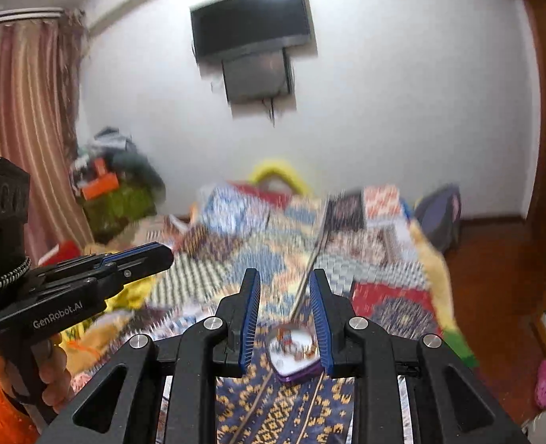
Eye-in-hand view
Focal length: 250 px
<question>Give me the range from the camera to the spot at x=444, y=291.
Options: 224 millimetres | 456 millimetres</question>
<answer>456 millimetres</answer>
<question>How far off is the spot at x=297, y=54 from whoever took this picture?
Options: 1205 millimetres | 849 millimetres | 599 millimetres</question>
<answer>1205 millimetres</answer>
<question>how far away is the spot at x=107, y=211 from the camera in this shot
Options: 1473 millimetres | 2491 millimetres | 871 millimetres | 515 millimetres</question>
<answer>1473 millimetres</answer>
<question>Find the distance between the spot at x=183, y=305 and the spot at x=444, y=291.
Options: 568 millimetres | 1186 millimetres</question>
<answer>568 millimetres</answer>
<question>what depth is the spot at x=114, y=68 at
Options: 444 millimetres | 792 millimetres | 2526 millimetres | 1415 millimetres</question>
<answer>1415 millimetres</answer>
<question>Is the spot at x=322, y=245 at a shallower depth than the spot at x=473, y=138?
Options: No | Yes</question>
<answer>Yes</answer>
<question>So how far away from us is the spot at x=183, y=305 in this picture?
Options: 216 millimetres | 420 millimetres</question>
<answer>420 millimetres</answer>
